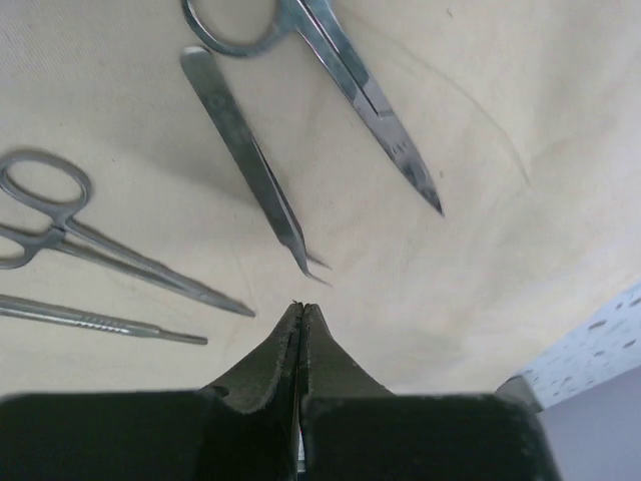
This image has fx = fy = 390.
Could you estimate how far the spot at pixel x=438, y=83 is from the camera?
I'd say 134 millimetres.
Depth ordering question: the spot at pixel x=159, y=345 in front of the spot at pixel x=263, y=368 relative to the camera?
No
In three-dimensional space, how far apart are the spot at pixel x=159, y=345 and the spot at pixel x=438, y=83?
Approximately 188 millimetres.
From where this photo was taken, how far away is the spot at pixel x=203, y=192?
It's 145 millimetres away.
